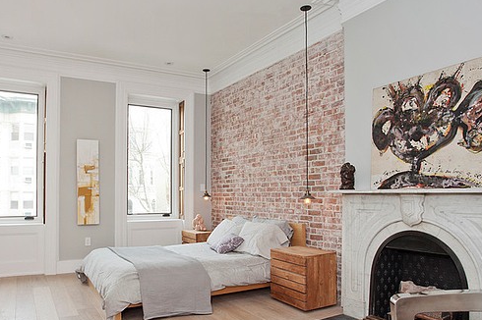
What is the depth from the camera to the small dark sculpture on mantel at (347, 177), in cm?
373.0
